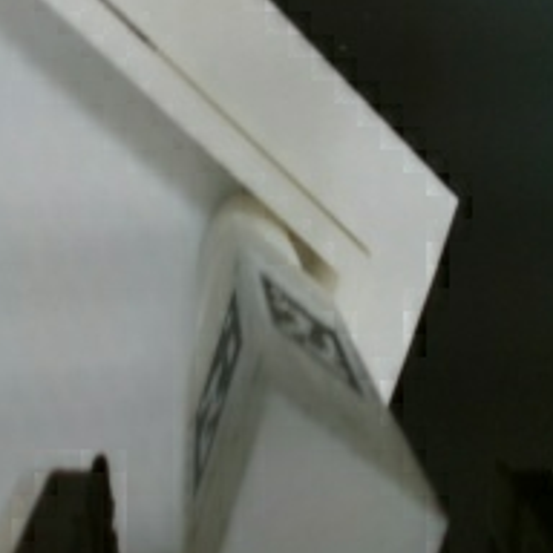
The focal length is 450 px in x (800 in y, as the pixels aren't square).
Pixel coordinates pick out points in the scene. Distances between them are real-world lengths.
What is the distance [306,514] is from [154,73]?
79 millimetres

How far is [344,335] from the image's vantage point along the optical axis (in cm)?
10.9

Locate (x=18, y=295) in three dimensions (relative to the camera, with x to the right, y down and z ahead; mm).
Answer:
(-83, 3, 146)

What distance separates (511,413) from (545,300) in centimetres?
2.9

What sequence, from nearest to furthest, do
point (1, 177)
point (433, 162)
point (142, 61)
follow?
1. point (142, 61)
2. point (1, 177)
3. point (433, 162)

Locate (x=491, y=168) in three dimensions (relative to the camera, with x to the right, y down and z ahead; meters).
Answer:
(0.079, -0.022, 0.168)

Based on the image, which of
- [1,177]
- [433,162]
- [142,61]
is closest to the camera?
[142,61]

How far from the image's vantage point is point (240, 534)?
0.064 meters

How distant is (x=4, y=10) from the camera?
0.131 m

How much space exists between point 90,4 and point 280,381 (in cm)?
7.9

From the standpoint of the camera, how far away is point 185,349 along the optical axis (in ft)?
0.520

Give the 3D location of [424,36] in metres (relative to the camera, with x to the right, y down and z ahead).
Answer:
(0.051, -0.046, 0.156)

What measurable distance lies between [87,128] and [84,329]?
0.038 metres

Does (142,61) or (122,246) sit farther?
(122,246)

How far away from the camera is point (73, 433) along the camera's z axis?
6.18 inches

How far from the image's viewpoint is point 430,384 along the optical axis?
18.0cm

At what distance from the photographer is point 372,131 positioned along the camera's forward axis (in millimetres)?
128

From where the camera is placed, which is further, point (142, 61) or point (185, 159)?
point (185, 159)

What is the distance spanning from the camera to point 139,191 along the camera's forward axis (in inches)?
5.78

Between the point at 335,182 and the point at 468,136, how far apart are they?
0.064 m

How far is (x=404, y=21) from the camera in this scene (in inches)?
6.05

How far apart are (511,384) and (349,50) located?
10.2 centimetres

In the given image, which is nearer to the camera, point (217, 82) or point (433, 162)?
point (217, 82)
